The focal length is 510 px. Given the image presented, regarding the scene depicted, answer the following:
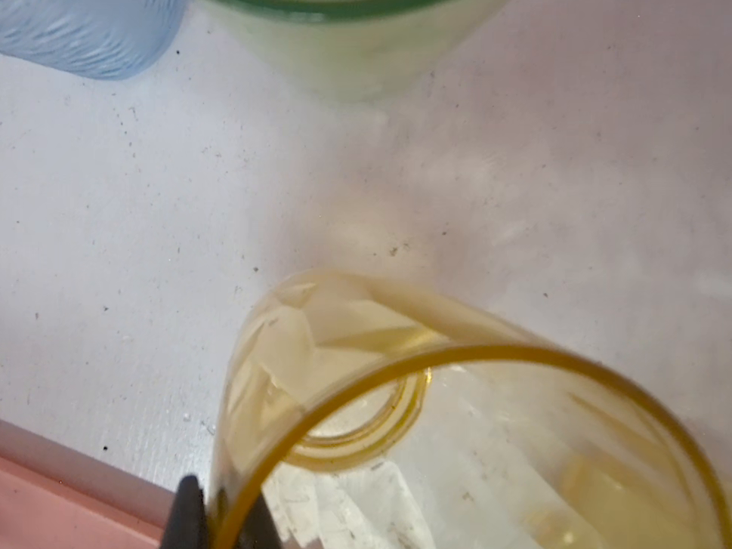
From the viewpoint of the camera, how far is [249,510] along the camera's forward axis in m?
0.08

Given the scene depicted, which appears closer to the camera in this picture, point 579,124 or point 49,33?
point 49,33

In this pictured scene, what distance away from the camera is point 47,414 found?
212 millimetres

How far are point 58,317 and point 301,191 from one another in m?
0.12

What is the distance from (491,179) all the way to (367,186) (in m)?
0.04

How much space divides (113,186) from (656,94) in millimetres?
199

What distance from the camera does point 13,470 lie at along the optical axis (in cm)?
21.1

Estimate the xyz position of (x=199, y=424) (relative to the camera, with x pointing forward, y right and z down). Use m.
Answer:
(0.213, -0.071, 0.060)

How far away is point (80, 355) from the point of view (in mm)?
208

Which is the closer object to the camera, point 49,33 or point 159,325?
point 49,33

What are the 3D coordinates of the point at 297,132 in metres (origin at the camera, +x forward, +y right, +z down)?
(0.196, -0.027, -0.052)

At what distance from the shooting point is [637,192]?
0.20 m

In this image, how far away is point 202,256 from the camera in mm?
202

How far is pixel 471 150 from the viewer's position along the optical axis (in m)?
0.20

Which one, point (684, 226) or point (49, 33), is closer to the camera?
point (49, 33)

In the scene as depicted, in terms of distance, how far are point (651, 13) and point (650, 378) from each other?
11.3 centimetres

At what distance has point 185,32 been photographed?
0.19 meters

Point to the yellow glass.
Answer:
(473, 515)
